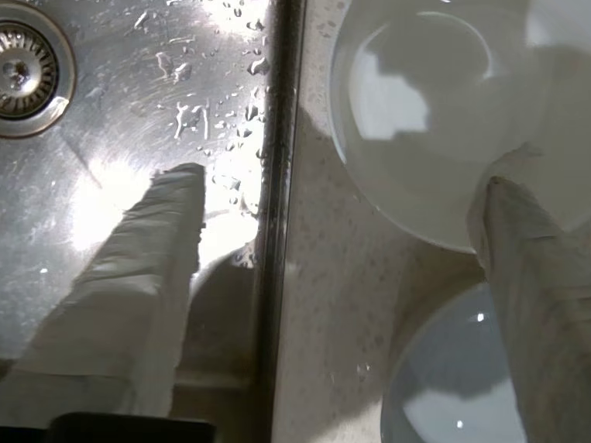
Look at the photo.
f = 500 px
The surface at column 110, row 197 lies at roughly 454 mm from the camera.
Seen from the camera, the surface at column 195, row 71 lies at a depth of 442 mm.
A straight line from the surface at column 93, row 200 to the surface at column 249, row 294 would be 166 mm long.
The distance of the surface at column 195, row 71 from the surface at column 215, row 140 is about 64 mm.
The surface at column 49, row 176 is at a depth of 452 mm.
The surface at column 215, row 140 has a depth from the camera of 445 mm.
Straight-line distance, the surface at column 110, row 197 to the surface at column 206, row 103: 123 mm.
